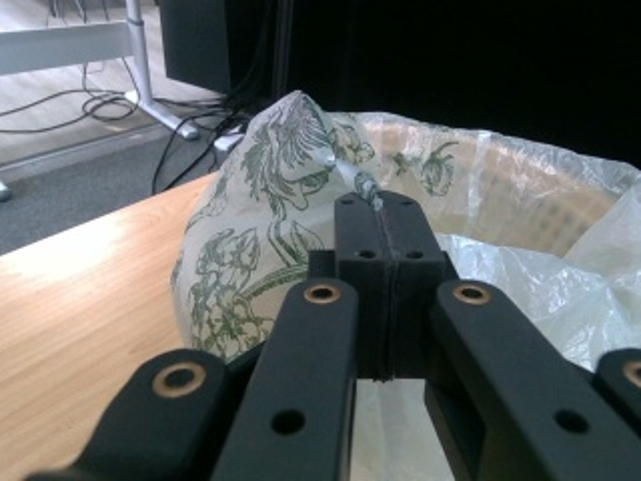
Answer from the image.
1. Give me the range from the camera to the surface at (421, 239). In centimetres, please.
9.7 centimetres, roughly.
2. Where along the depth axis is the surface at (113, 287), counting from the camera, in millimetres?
Approximately 499 millimetres.
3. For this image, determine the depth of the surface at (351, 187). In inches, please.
5.4 inches, roughly.
